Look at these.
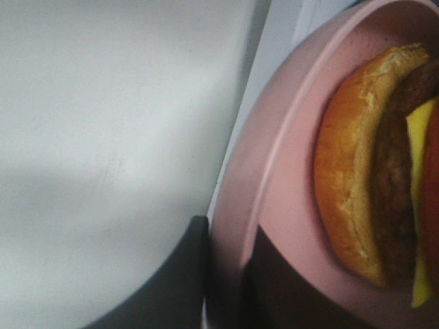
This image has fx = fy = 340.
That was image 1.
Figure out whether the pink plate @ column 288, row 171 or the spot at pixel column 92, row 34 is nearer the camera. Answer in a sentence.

The closer one is the pink plate @ column 288, row 171.

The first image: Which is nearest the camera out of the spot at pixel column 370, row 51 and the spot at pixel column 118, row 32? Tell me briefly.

The spot at pixel column 370, row 51, it seems.

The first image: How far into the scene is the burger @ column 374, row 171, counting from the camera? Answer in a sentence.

The depth is 13.3 cm.

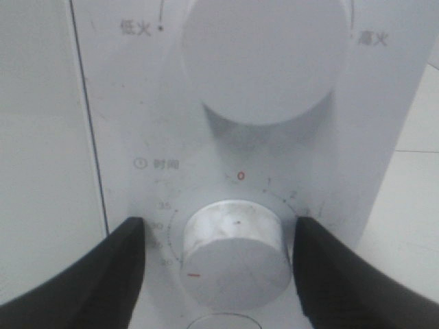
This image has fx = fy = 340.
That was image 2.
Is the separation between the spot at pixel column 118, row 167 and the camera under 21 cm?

Yes

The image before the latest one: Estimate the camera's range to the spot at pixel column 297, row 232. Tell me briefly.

14.3 cm.

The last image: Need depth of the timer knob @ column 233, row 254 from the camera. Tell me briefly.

10.6 cm, roughly.

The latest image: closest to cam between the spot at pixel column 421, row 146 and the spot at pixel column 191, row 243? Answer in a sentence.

The spot at pixel column 191, row 243 is closer to the camera.

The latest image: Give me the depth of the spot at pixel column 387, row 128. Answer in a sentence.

Its depth is about 10.3 cm.

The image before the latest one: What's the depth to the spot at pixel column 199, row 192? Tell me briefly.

Around 20.8 cm.

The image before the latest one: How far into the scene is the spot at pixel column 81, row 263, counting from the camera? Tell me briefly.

Maybe 17.6 cm.

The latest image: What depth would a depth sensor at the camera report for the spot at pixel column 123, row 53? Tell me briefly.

9.0 cm, roughly.

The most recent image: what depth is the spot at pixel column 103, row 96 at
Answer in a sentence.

Its depth is about 9.7 cm.

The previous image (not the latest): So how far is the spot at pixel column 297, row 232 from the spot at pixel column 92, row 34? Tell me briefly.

Just about 13.1 cm.

